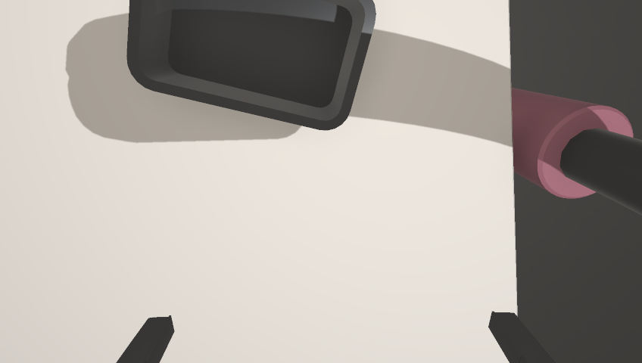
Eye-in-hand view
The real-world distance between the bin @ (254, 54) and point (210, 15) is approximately 0.044 m.
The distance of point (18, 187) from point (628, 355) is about 2.482 m.
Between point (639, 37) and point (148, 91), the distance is 1.580 m.
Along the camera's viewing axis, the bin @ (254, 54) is 0.286 m out.
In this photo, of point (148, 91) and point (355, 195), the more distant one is point (355, 195).
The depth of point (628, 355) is 1.755 m.
